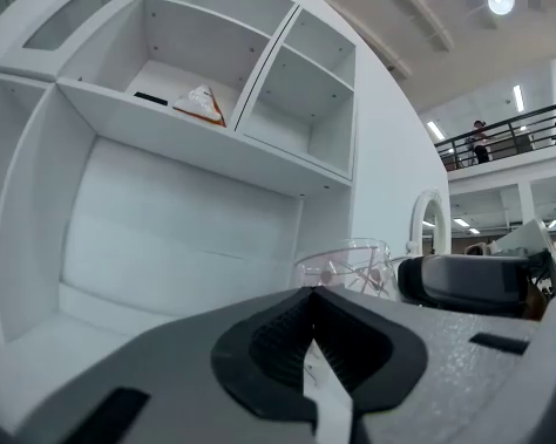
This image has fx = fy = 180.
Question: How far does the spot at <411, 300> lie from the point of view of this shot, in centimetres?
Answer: around 8.4 cm

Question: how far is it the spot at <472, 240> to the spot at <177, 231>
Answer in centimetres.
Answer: around 815.9 cm

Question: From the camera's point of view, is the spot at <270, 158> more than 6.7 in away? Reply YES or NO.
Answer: YES

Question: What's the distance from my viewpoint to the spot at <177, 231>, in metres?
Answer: around 0.477 m

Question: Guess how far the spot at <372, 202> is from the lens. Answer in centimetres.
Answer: around 76.5 cm

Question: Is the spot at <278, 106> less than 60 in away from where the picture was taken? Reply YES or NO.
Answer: YES

